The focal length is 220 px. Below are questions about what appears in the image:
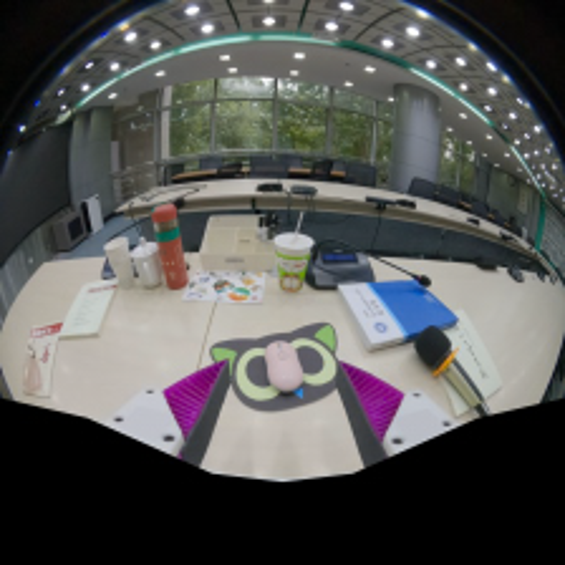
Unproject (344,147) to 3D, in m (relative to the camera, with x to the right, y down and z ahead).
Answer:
(1.521, -3.323, 4.581)

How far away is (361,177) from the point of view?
2.737m

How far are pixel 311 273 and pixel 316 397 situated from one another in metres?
0.346

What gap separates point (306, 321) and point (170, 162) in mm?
5450

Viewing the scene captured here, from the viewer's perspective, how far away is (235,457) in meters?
0.229

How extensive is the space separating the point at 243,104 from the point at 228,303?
5.257 m

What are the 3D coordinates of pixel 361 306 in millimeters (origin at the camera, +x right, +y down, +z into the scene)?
(182, 57, 485)

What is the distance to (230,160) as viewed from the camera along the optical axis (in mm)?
4482

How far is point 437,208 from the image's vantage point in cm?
198.9

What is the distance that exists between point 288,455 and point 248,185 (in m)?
2.025

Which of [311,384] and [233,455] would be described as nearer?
[233,455]

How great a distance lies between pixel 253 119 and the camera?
3997 mm

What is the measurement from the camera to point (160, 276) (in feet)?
1.814

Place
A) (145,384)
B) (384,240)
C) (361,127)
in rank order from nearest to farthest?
(145,384), (384,240), (361,127)

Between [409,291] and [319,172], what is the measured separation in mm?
2609

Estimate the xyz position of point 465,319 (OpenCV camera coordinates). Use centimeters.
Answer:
(51.9, 10.6, 45.5)

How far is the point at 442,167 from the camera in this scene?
4.142 meters

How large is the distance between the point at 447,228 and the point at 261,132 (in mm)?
4385

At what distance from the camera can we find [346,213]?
1.666 meters

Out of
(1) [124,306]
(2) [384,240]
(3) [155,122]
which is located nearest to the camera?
(1) [124,306]

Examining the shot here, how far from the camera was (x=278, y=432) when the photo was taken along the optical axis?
271 mm

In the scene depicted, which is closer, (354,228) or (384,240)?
(354,228)
